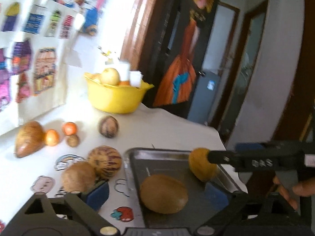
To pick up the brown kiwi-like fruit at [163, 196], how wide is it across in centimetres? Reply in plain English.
Around 6.4 centimeters, I'd say.

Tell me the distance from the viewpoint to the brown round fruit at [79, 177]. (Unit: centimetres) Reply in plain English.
The brown round fruit at [79, 177] sits about 17.9 centimeters away.

